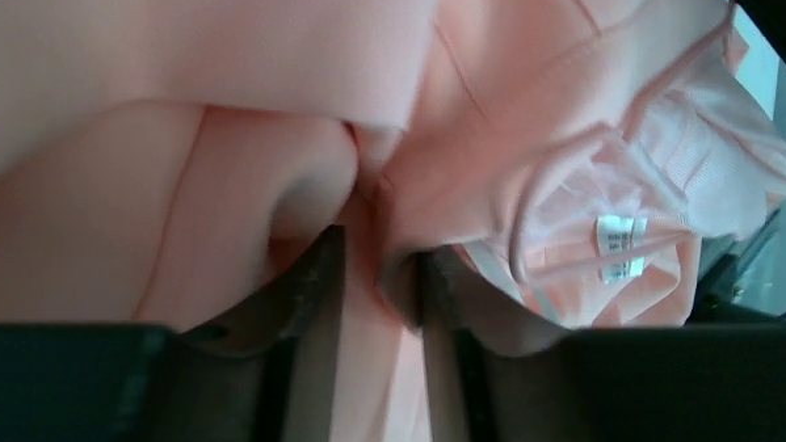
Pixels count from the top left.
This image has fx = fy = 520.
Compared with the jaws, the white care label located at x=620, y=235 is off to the right.
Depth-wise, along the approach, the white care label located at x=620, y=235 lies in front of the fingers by 2.9 centimeters.
